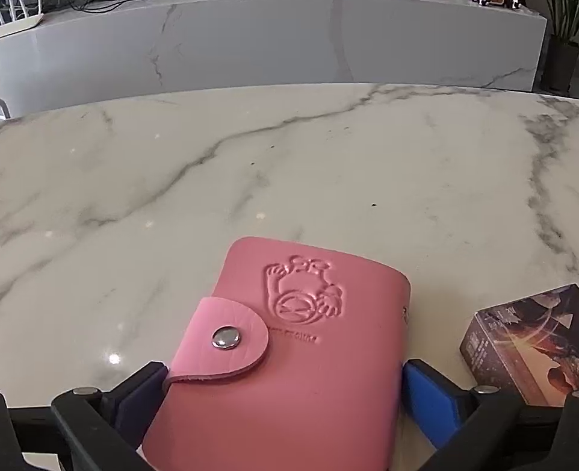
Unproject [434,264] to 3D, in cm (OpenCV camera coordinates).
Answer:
(6.7, 1.3, 20.2)

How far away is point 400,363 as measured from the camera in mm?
141

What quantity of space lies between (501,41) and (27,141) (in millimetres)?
1460

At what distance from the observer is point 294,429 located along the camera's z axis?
11.7 cm

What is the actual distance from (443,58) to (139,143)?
4.261 ft

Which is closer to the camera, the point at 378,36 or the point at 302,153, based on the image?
the point at 302,153

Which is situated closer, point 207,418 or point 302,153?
point 207,418

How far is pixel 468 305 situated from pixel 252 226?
10.9cm

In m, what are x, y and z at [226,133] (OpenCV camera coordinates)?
(-0.042, -0.069, 0.296)

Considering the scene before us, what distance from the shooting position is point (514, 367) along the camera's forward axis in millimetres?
131

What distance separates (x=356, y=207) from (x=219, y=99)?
0.166 m

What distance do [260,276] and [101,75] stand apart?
1.285 meters

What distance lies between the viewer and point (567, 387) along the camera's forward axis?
123 mm

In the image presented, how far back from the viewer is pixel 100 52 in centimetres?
116.7

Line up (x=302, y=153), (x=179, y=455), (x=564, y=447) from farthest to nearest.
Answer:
(x=302, y=153)
(x=179, y=455)
(x=564, y=447)

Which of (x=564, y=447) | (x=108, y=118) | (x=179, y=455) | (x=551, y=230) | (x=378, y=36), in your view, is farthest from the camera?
(x=378, y=36)

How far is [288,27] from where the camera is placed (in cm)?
121.1

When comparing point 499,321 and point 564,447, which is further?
point 499,321

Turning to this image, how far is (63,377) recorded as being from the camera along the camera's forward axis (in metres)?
0.155

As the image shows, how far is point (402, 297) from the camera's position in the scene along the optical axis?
166mm

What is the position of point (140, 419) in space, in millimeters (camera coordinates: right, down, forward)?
(-41, 50, 112)

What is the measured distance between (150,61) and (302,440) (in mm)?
1308

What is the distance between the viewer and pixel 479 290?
19.0 cm
